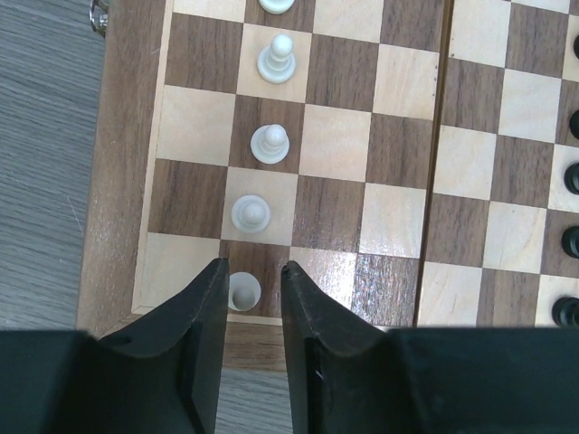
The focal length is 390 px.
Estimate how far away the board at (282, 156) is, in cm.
16.9
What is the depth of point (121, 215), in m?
0.159
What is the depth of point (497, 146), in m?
0.177
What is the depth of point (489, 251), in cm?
17.6
